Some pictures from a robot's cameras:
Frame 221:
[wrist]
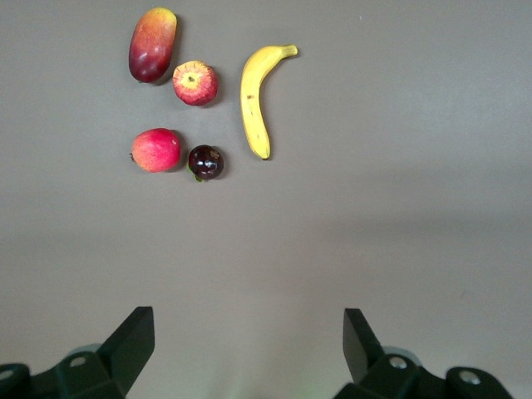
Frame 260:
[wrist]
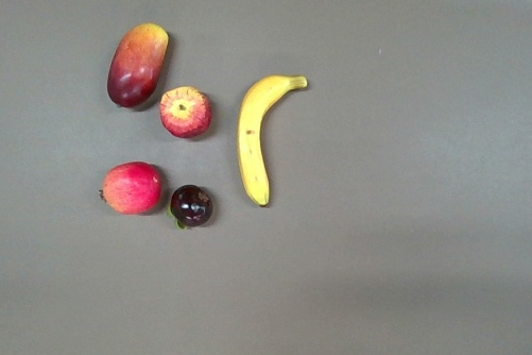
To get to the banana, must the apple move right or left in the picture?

right

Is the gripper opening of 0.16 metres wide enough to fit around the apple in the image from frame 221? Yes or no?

yes

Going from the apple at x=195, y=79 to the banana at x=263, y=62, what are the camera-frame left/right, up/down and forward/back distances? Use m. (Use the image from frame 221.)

right by 0.11 metres, up by 0.03 metres, forward by 0.02 metres

